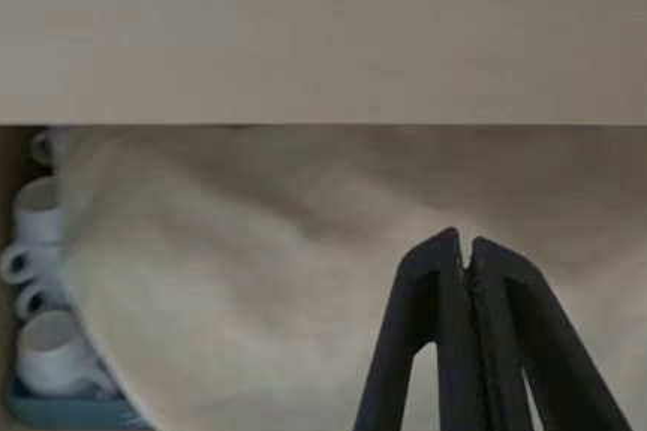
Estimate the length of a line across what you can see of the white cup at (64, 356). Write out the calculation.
Real size ≈ 7.3 cm
Opposite edges: (63, 396), (66, 314)
Size in the image = √((66 − 63)² + (396 − 314)²) = 82 px
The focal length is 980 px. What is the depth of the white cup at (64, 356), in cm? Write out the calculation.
Depth = focal length × real size ÷ size in the image = 980 × 7.3 ÷ 82 = 87.2 cm
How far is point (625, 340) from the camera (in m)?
0.744
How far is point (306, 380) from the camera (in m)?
0.797
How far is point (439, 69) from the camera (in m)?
0.499
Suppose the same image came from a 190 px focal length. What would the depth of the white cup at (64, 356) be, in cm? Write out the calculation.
Depth = focal length × real size ÷ size in the image = 190 × 7.3 ÷ 82 = 16.9 cm
